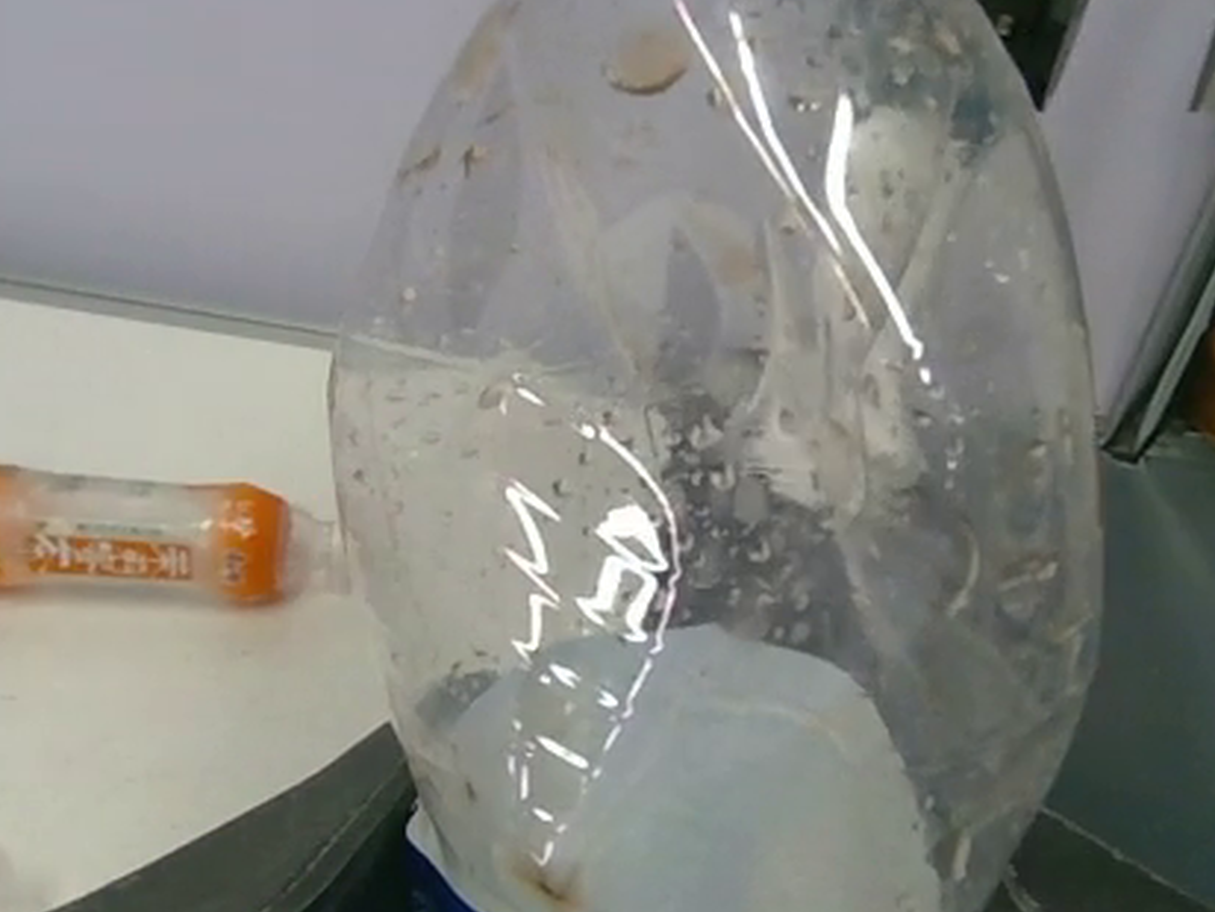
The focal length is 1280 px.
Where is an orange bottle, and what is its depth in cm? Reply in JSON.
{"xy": [30, 525], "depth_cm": 65.9}
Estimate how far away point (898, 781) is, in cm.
8.4
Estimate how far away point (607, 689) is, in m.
0.084
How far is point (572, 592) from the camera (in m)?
0.085
